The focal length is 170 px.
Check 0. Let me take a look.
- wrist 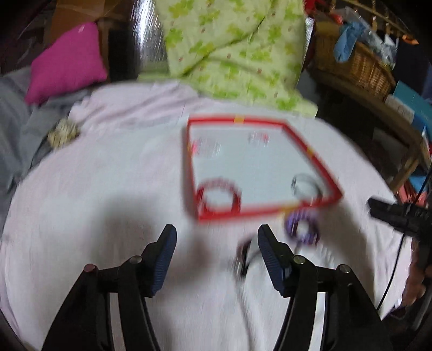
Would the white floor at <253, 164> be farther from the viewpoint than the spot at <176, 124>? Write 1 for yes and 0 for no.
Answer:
0
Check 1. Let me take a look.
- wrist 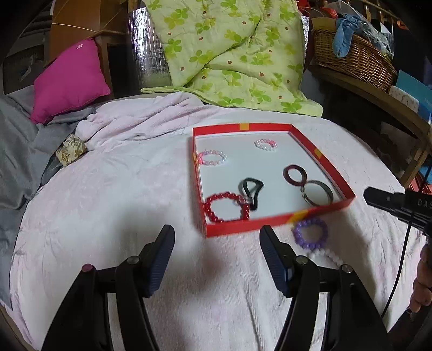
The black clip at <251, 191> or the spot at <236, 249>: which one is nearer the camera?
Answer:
spot at <236, 249>
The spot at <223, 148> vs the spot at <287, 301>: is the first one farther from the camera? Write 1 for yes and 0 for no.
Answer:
1
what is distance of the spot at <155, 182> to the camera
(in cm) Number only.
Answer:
28.3
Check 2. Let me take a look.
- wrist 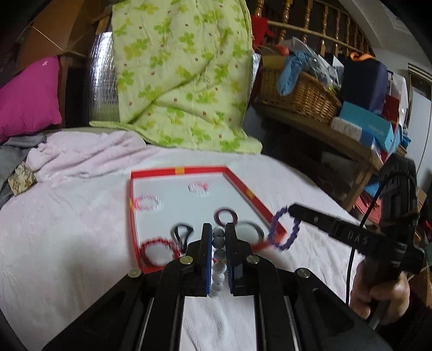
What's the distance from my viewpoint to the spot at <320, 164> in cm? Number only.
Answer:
82.7
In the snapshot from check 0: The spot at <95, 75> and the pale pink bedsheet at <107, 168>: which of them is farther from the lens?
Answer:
spot at <95, 75>
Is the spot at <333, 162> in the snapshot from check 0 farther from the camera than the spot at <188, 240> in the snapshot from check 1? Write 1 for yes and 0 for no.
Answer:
1
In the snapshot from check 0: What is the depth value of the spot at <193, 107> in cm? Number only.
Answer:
47.8
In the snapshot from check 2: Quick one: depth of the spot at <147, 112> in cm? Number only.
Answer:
72.5
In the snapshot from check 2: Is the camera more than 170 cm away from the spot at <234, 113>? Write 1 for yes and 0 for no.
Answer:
0
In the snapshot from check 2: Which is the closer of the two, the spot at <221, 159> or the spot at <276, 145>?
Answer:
spot at <221, 159>
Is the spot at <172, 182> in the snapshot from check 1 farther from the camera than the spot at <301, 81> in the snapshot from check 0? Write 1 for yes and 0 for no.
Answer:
0
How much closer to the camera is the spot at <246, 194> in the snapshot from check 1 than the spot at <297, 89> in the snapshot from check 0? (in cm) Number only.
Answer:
57.5
